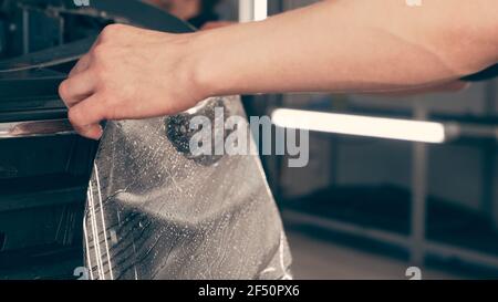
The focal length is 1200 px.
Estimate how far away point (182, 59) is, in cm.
97.2
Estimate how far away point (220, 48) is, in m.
0.972
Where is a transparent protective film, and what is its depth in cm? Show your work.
Pixel: (179, 206)
Opposite edges: (91, 179), (286, 239)
Span in pixels = √((286 − 91)² + (239 − 179)²) = 204 px
True span ≈ 19.0 cm
Depth = focal length × true span / span in pixels = 1200 × 19.0 / 204 = 111.8 cm
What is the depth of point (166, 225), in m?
1.106
